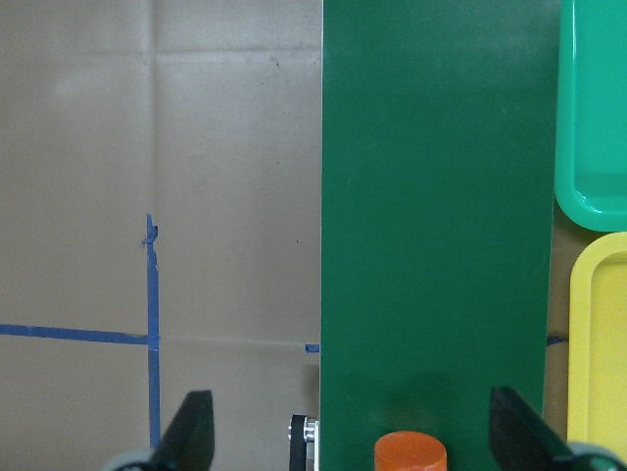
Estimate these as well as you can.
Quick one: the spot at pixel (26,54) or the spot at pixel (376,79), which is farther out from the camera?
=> the spot at pixel (26,54)
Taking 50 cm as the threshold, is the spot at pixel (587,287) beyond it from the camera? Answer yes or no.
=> no
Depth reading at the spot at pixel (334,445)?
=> approx. 31.5 cm
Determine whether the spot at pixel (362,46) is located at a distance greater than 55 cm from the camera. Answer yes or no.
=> no
